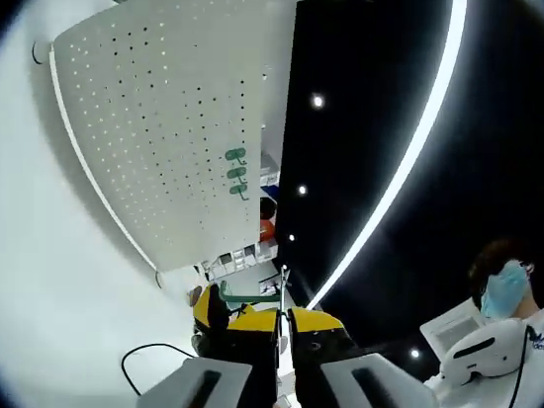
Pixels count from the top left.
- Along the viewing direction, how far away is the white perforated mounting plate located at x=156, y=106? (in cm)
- 28.7cm
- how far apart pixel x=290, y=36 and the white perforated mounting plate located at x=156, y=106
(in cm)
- 294.9cm
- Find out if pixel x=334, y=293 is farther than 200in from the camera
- no
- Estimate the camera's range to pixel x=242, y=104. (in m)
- 0.358m
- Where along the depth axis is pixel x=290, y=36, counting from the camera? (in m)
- 2.218m
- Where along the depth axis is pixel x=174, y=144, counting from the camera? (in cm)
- 35.5cm
